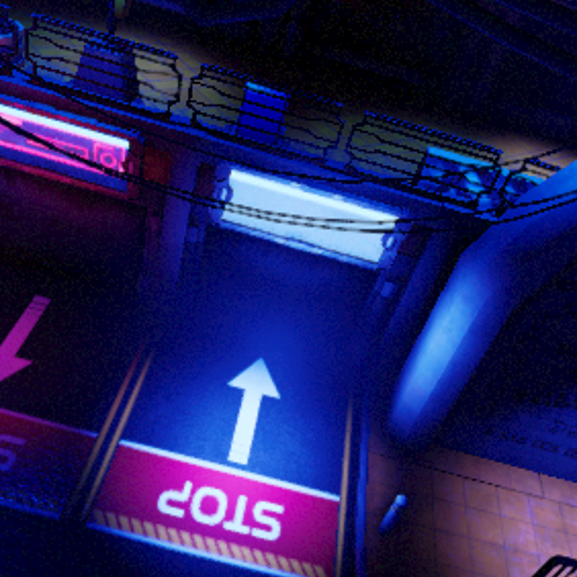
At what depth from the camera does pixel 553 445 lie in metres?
13.6

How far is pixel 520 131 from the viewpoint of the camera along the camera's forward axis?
17.2m

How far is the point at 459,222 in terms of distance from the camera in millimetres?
12441

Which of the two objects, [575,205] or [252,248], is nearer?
[575,205]

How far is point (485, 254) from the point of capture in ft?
36.9

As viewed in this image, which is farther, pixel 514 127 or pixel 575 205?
pixel 514 127

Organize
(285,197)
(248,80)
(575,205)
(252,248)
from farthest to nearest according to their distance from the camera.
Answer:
1. (252,248)
2. (285,197)
3. (248,80)
4. (575,205)

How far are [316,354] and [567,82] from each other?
956cm

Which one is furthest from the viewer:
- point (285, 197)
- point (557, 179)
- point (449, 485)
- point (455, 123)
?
point (455, 123)

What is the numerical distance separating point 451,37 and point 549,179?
7.21 m

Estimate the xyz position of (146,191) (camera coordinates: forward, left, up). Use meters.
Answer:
(13.23, 2.87, 1.95)

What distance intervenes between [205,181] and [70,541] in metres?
6.97

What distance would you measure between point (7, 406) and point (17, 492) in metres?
1.90

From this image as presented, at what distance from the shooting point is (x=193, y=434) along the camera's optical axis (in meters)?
13.0

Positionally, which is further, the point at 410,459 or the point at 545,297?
the point at 410,459

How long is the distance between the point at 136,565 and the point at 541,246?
8359 millimetres

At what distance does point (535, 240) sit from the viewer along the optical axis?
10460mm

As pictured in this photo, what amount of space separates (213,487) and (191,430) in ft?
4.43

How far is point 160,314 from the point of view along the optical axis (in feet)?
49.0

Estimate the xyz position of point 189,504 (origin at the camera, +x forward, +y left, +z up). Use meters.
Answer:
(11.79, 1.79, -3.92)

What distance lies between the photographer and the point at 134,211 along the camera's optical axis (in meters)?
14.4

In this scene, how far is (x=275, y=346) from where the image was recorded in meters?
15.4

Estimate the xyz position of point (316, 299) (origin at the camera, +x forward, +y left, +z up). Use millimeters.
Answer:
(15226, -646, -277)
